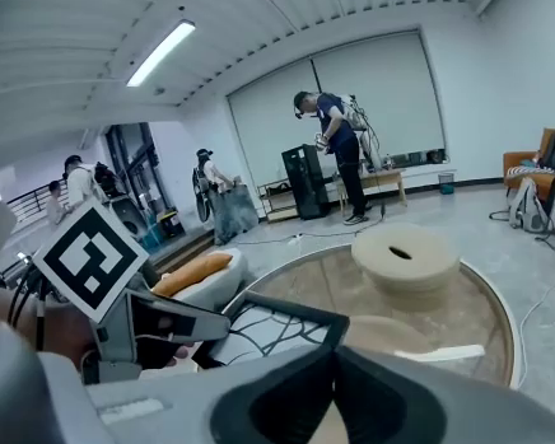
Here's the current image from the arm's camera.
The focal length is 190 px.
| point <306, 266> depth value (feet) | 2 |
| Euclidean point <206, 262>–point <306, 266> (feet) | 3 |
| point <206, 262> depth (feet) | 4 |
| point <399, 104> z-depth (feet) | 8 |
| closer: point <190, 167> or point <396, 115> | point <396, 115> |
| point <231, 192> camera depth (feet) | 12 |
